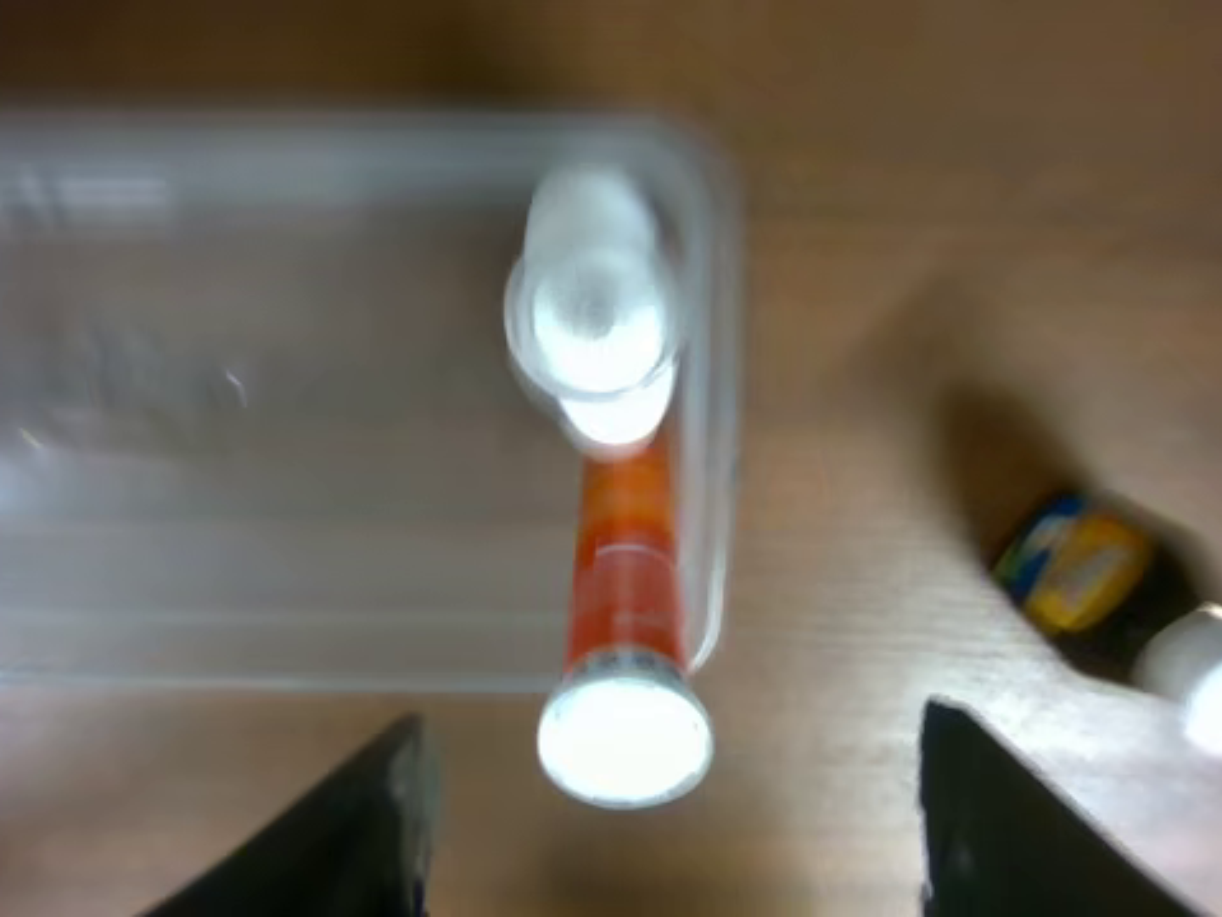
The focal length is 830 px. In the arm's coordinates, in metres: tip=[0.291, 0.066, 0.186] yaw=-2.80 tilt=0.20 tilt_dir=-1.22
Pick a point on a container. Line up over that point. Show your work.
Container: pixel (210, 472)
Where the gripper would land: (650, 476)
Offset right in the picture ≈ -0.158 m
Offset up in the picture ≈ -0.018 m
Picture right, in the arm's axes = (cos(yaw), sin(yaw)) = (cos(-2.80), sin(-2.80)) = (-0.942, -0.335)
Picture up, in the arm's axes = (-sin(yaw), cos(yaw)) = (0.335, -0.942)
Move = offset right × picture right + offset up × picture up = -0.158 × (-0.942, -0.335) + (-0.018) × (0.335, -0.942) = (0.143, 0.070) m
Target = tip + move = (0.291, 0.066) + (0.143, 0.070) = (0.434, 0.136) m
Distance to move = √(0.143² + 0.070²) = 0.159 m
Lined up to begin with (within 0.02 m)? 0.159 ≥ 0.02, so no
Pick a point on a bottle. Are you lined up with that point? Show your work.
Bottle: pixel (1098, 582)
Where the gripper would land: (650, 476)
Offset right in the picture ≈ 0.131 m
Offset up in the picture ≈ -0.034 m
Picture right, in the arm's axes = (cos(yaw), sin(yaw)) = (cos(-2.80), sin(-2.80)) = (-0.942, -0.335)
Picture up, in the arm's axes = (-sin(yaw), cos(yaw)) = (0.335, -0.942)
Move = offset right × picture right + offset up × picture up = 0.131 × (-0.942, -0.335) + (-0.034) × (0.335, -0.942) = (-0.135, -0.012) m
Target = tip + move = (0.291, 0.066) + (-0.135, -0.012) = (0.156, 0.054) m
Distance to move = √((-0.135)² + (-0.012)²) = 0.136 m
Lined up (within 0.02 m)? 0.136 ≥ 0.02, so no
